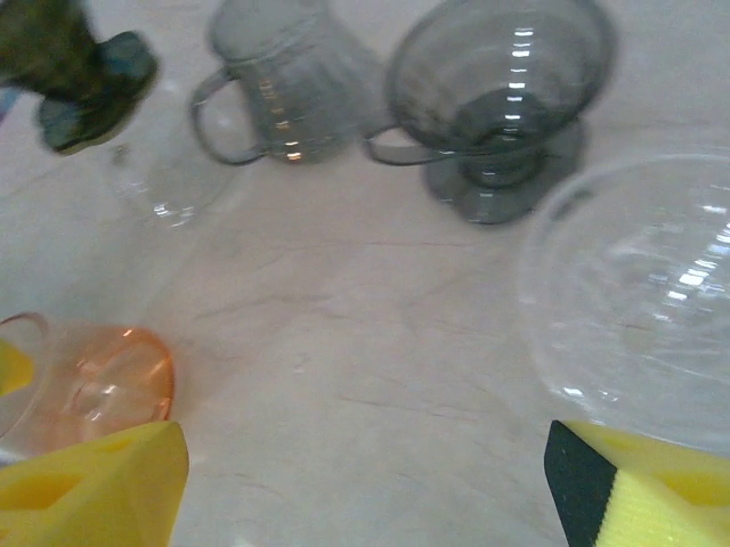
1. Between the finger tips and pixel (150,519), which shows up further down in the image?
Pixel (150,519)
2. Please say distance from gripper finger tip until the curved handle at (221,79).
Approx. 26.9 centimetres
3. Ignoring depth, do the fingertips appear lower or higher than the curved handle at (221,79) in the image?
Lower
